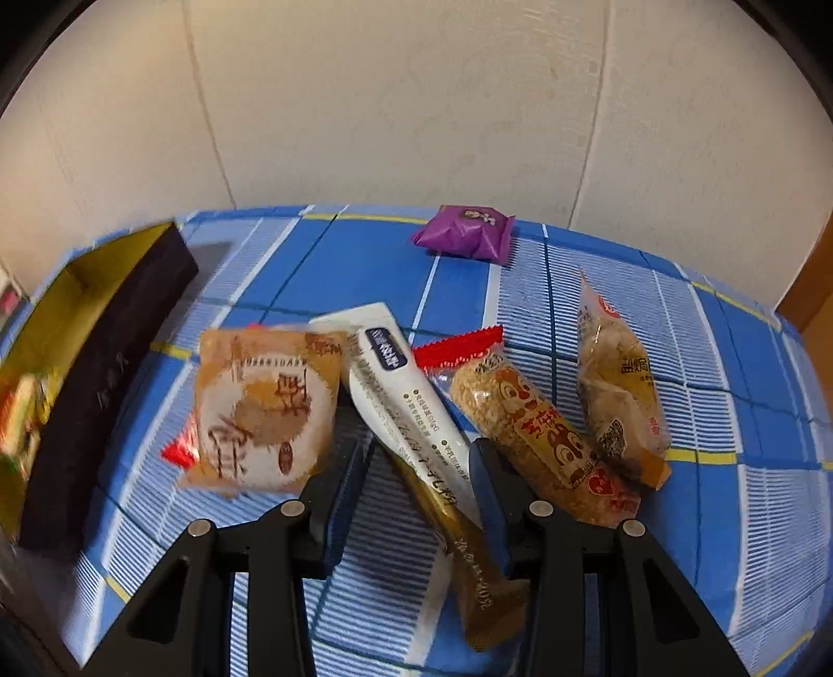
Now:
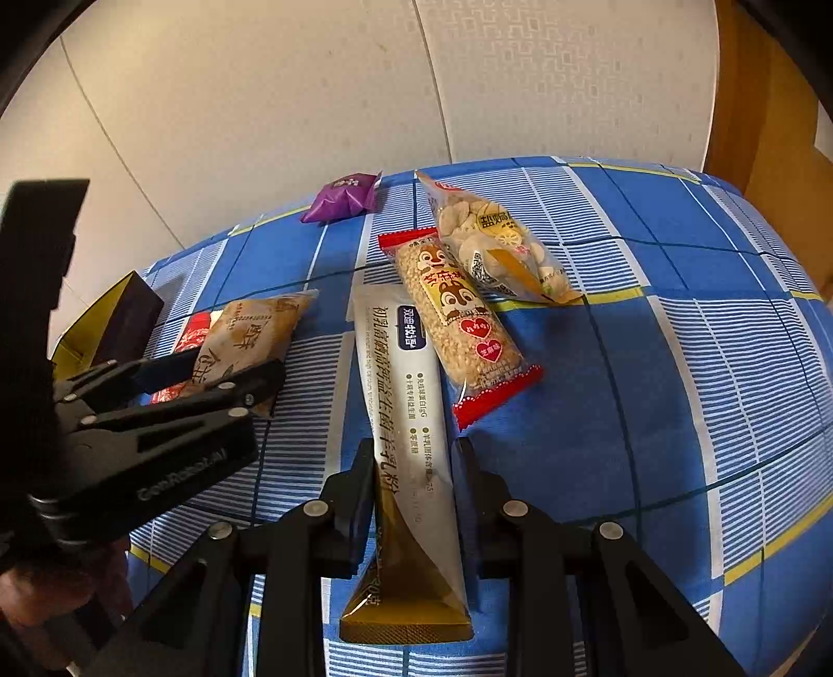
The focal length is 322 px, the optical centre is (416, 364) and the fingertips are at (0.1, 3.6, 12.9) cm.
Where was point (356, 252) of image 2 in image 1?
[480, 314]
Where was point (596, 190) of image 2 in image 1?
[714, 326]
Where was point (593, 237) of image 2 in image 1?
[710, 384]
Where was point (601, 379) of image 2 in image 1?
[691, 545]
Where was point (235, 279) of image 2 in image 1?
[303, 281]
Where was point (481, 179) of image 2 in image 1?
[615, 269]
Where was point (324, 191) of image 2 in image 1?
[448, 215]
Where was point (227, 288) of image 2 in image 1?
[291, 290]
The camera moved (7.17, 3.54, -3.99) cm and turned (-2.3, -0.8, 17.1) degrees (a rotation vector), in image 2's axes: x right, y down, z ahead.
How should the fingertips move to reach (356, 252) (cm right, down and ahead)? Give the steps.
Same point in image 1: (480, 314)
Lens distortion: small
Corrected for the turn = (480, 314) rotated by (2.3, 0.8, -17.1) degrees = (465, 283)
Parallax in x = 465 − 356 = 109 px
Pixels from centre = 465 − 416 = 49 px
Depth = (focal length × move right − pixels from centre × move ahead) ÷ parallax = (322 × 7.17 − 49 × (-3.99)) ÷ 109 = (2308.74 − (-195.51)) ÷ 109 = 2504.25 ÷ 109 = 23.0 cm
Right of the camera ≈ -4.5 cm
Down from the camera ≈ -8.5 cm
Offset = (right, down, depth) − fingertips = (-4.5, -8.5, 23.0) − (0.1, 3.6, 12.9) = (-4.6, -12.1, 10.1) cm
If I closed now, would that point be between the fingertips? no
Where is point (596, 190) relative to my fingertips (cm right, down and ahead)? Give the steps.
Same point in image 1: (714, 326)
Lens distortion: too large to triangulate
Depth ≈ 21.0 cm
Right of the camera ≈ 15.2 cm
Down from the camera ≈ -14.6 cm
Offset = (right, down, depth) − fingertips = (15.2, -14.6, 21.0) − (0.1, 3.6, 12.9) = (15.1, -18.2, 8.1) cm
If I closed now, would that point be between the fingertips? no
